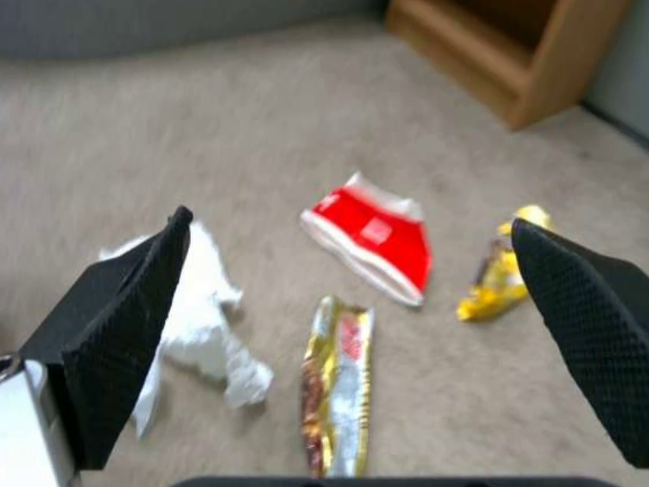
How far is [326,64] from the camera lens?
736mm

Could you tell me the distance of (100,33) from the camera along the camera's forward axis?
1.981 ft

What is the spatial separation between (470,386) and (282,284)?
0.609ft

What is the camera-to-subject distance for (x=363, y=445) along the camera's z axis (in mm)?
284

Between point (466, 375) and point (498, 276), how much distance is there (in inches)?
3.57

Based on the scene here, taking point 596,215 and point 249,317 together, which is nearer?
point 249,317

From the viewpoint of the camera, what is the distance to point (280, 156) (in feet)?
1.684

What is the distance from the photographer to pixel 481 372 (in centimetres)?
34.2

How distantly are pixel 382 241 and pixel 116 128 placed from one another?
37.3 centimetres

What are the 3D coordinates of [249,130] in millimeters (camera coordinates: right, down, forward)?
(-109, -123, 543)

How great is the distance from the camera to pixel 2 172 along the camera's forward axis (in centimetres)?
41.7

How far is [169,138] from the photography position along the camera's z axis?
50.2 cm

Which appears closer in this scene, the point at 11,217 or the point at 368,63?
the point at 11,217

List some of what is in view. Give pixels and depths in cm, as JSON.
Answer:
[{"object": "white tissue", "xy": [201, 322], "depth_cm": 31.8}]

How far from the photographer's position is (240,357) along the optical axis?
1.015ft

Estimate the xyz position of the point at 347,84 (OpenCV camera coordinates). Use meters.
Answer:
(0.042, -0.222, 0.694)

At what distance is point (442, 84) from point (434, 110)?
0.111 meters

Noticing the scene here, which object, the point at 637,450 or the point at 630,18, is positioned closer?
the point at 637,450
